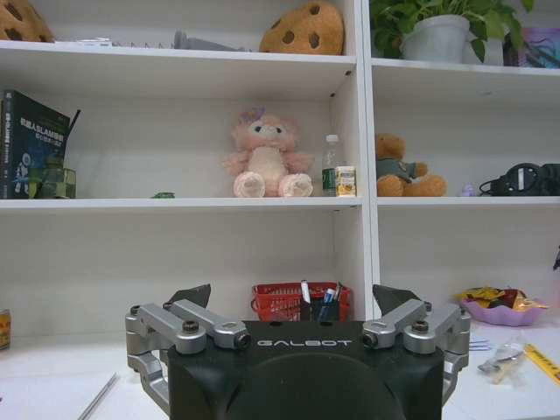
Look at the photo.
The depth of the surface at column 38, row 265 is 93cm.
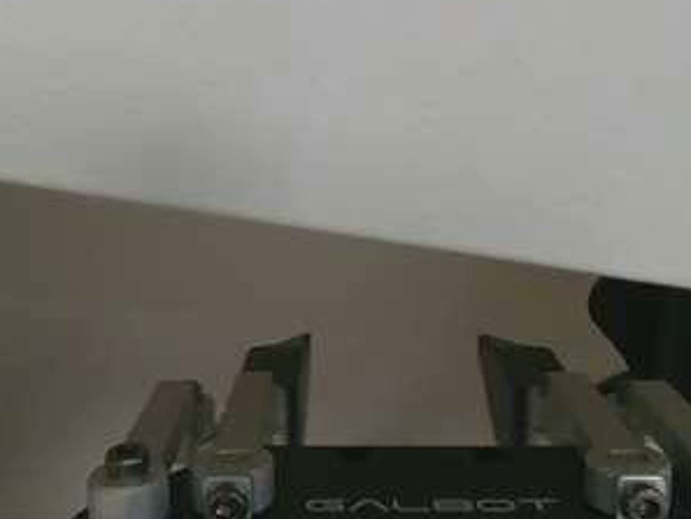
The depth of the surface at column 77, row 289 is 80cm.
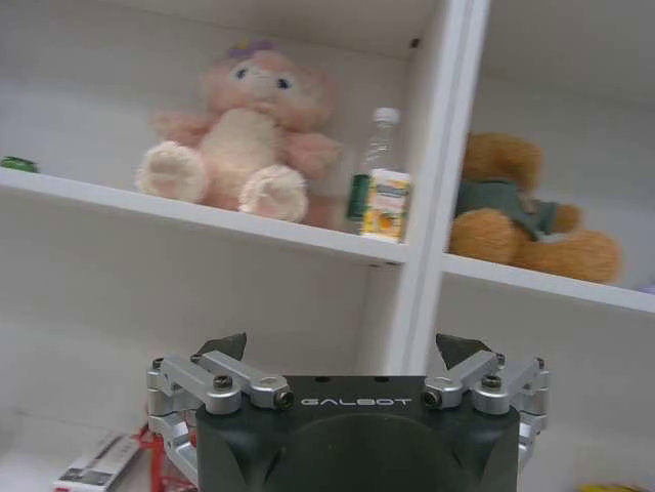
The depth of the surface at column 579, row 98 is 66cm.
